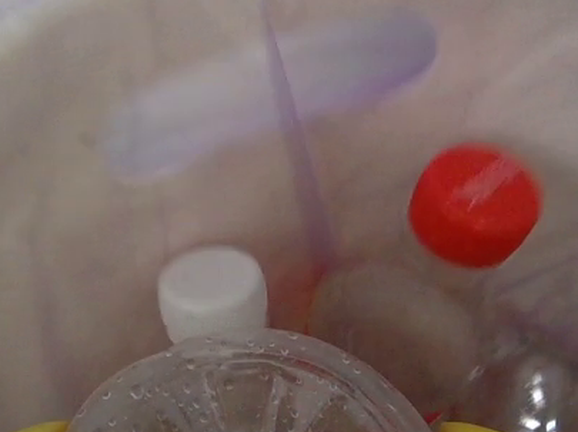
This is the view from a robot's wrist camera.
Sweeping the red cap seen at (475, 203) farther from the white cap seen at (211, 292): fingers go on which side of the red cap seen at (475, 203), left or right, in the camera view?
left
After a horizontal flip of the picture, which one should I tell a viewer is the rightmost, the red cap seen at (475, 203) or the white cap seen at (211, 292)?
the white cap
